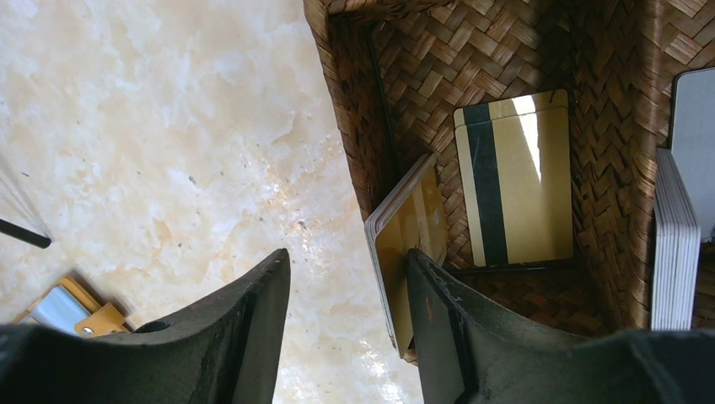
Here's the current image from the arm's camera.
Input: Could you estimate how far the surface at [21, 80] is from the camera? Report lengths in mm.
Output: Estimated at 255 millimeters.
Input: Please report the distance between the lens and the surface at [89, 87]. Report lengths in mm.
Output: Its depth is about 244 millimeters.
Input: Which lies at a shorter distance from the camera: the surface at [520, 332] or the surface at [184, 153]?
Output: It looks like the surface at [520, 332] is nearer.
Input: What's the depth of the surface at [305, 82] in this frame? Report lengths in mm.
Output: 207 millimeters from the camera.
